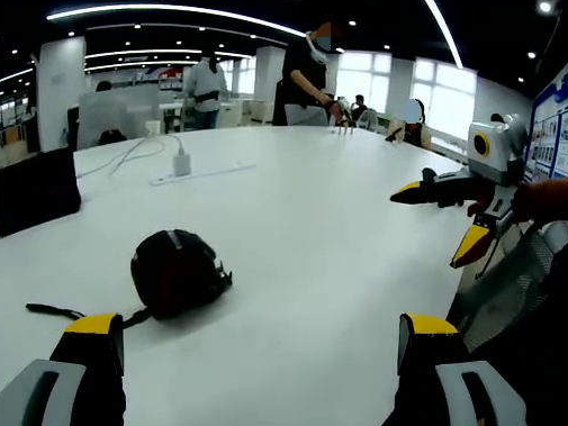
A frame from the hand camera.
Prompt: Does the spot at pixel 397,153 or the spot at pixel 372,141 sit farther from the camera?
Response: The spot at pixel 372,141 is the more distant one.

Prompt: how far is it the spot at pixel 317,192 to the spot at pixel 376,211
Response: My estimate is 14.6 centimetres.

Prompt: Point to a tape measure, then give the depth in centimetres.
Response: 176,269, 18.9 centimetres

